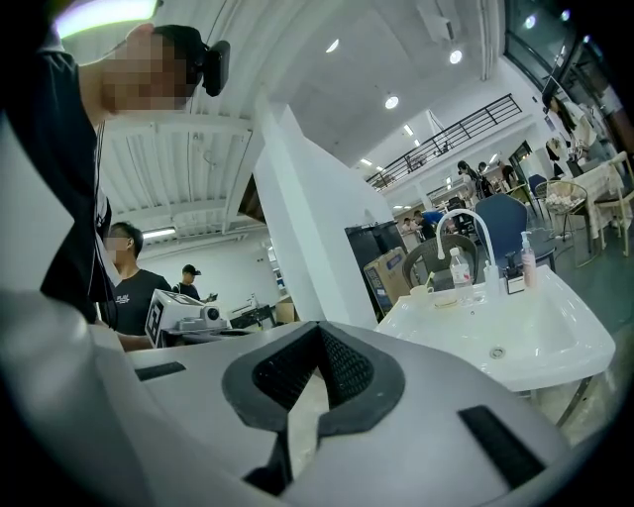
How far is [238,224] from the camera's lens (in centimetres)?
352.9

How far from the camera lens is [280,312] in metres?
2.021

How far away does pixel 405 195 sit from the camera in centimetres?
511.2

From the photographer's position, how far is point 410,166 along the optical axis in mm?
4753

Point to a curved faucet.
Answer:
(490, 250)

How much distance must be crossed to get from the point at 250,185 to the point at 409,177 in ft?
17.566

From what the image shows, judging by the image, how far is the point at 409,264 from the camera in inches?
42.46

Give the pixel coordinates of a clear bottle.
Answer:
[457,266]

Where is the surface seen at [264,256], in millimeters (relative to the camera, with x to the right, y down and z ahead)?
(-1529, 174, 4134)

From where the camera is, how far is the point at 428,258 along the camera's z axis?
41.44 inches

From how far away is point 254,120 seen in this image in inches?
49.61

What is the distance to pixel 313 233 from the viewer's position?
0.844m

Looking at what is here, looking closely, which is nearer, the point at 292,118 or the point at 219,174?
the point at 292,118

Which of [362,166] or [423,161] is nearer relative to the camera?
[423,161]

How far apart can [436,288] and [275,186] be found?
177.0 centimetres

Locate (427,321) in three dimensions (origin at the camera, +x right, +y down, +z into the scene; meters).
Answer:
(0.422, 0.274, 0.475)

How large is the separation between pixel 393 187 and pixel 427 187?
1.278 meters

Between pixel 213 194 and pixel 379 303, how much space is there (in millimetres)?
3042

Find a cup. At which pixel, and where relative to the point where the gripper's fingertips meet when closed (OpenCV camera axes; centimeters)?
[419, 292], offset (47.4, 14.0, 49.7)

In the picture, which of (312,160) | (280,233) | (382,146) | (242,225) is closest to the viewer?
(312,160)
